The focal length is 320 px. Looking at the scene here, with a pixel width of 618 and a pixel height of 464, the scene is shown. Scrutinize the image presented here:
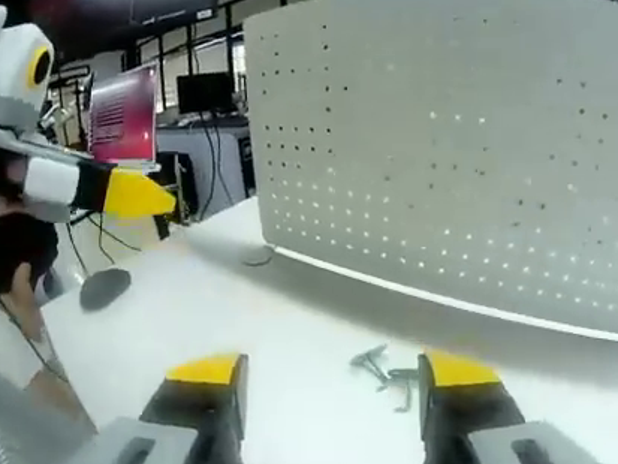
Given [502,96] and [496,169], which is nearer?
[502,96]

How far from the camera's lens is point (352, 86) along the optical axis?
329 mm

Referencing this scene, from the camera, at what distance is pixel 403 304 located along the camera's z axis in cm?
38.6

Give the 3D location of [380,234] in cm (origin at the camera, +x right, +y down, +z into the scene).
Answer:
(9.1, 0.3, 39.3)

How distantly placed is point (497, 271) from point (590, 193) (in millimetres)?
141

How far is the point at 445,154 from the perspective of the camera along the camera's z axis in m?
0.301

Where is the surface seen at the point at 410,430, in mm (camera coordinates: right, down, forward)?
(86, 177, 229)

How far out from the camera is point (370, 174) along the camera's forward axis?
36.5cm

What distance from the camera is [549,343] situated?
0.276 meters

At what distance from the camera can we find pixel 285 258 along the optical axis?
51.0cm

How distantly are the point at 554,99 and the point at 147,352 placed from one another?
0.514 metres

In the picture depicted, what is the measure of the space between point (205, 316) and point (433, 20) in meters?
0.436

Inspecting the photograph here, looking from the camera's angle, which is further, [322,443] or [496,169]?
[496,169]

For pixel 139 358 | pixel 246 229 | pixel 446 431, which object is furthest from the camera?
pixel 246 229

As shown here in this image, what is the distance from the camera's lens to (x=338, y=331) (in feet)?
1.168

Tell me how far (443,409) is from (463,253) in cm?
30.5

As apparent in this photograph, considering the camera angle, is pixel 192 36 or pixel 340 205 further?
pixel 192 36

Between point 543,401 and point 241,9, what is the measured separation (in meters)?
4.874

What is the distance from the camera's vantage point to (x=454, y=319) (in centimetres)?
34.7

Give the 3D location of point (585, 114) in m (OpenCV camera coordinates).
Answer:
(0.256, -0.104, 0.193)

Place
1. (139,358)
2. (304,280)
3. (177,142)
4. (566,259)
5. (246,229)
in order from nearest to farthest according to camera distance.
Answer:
(566,259), (139,358), (304,280), (246,229), (177,142)

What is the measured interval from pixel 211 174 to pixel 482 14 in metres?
2.414

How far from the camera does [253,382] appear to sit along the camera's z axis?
0.295 metres
